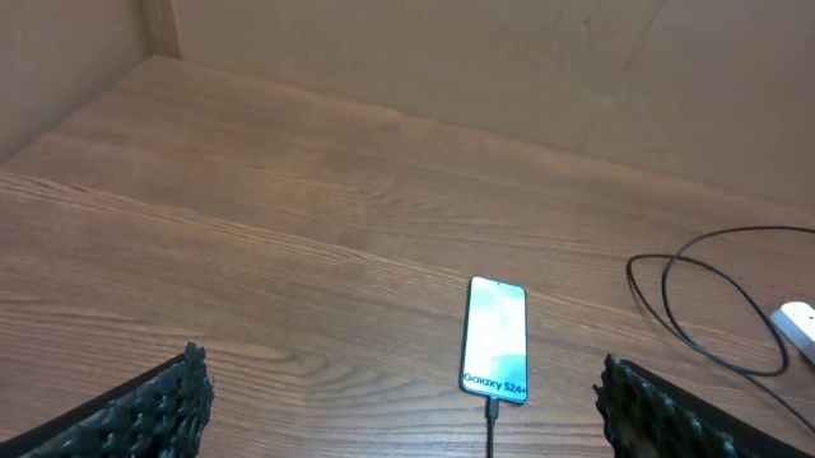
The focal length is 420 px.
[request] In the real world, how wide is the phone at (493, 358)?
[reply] Looks like 0.078 m.
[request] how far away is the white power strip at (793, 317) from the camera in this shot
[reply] Estimated at 0.575 m.
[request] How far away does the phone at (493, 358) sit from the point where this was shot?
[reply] I'd say 0.474 m.
